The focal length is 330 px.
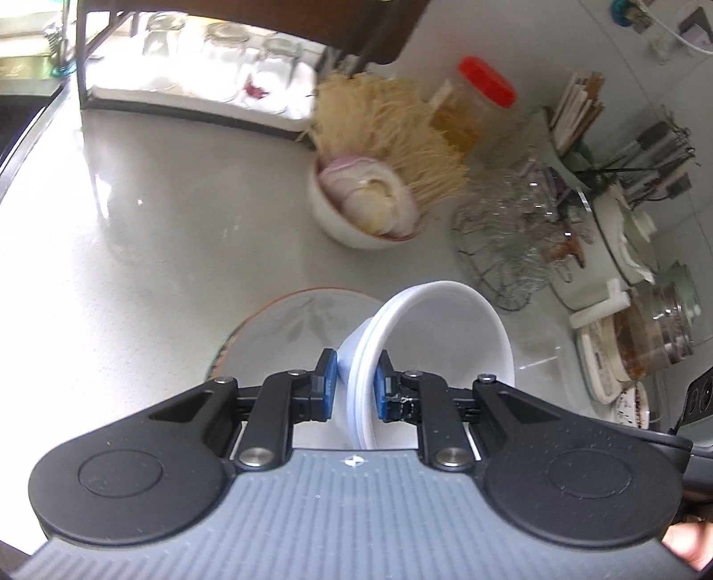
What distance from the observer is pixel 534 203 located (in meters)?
0.326

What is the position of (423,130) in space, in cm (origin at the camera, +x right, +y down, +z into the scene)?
(6.4, -14.2, 29.0)

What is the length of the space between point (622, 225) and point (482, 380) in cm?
48.0

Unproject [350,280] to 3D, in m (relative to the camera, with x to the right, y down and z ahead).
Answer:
(-0.005, 0.000, 0.320)

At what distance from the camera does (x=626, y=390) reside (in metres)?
0.473

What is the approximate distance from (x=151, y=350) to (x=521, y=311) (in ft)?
1.483

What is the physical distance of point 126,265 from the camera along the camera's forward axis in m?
0.219

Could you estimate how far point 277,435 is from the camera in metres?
0.068

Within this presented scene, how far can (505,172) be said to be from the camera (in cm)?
38.5

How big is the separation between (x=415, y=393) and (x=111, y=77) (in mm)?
424

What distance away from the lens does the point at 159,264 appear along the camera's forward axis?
23.3cm

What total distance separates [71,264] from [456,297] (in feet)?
0.944

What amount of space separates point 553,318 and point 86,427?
609mm

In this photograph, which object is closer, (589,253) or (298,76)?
(298,76)

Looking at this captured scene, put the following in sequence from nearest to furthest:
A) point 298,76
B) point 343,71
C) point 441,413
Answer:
point 441,413 → point 343,71 → point 298,76

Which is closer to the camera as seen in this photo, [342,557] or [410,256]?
[342,557]

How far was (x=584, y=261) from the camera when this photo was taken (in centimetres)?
32.2

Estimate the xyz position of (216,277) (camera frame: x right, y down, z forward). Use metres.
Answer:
(-0.113, -0.002, 0.256)

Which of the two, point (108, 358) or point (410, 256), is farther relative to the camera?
point (410, 256)

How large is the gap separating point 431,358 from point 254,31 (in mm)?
373

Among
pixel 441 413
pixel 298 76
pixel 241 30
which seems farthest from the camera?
pixel 298 76

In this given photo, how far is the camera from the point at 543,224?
328 mm

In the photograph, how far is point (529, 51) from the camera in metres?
0.359
